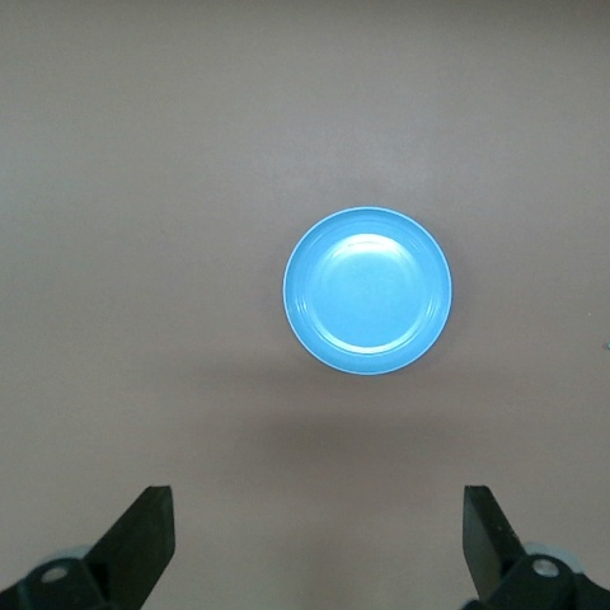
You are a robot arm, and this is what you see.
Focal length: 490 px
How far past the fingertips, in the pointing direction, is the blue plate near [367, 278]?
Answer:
17.1 inches
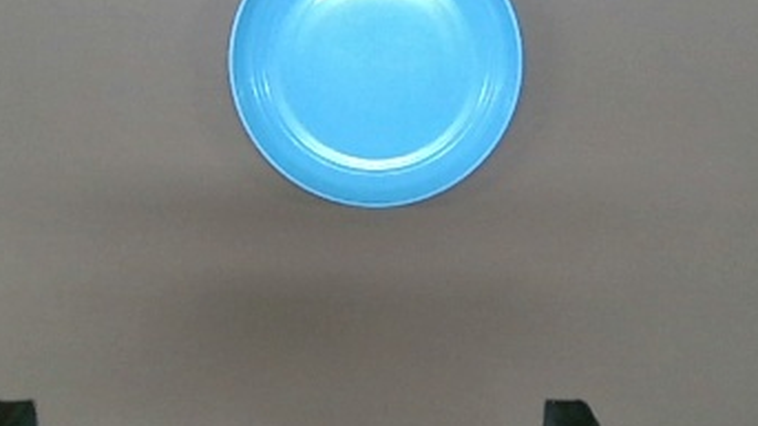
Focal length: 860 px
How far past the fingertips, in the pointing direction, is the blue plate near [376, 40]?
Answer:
17.1 inches
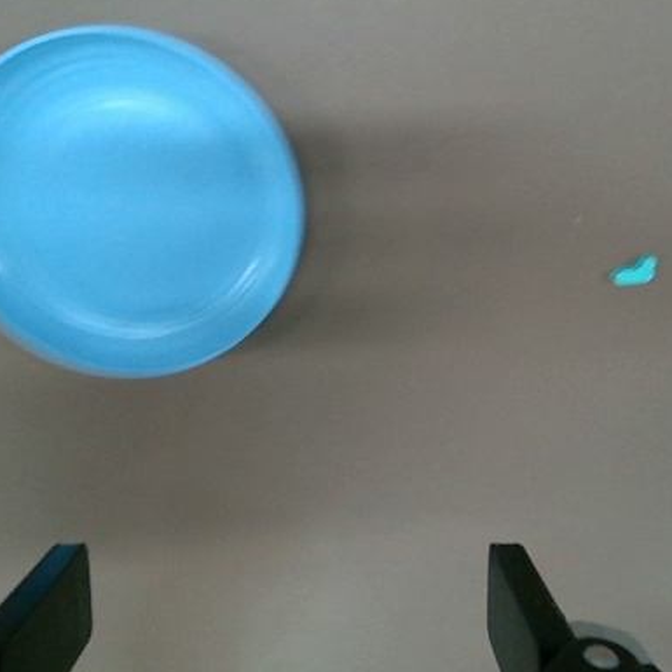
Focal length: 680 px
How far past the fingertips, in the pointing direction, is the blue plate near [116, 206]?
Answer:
9.1 inches
